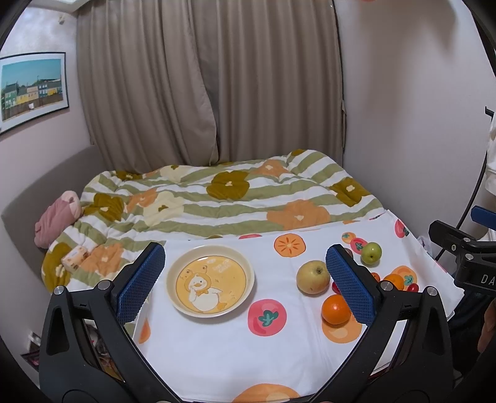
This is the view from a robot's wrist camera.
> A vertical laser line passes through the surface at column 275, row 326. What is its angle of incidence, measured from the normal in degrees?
0 deg
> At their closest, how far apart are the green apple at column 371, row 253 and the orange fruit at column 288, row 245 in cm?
14.5 centimeters
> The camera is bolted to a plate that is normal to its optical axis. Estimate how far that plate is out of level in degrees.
56 deg
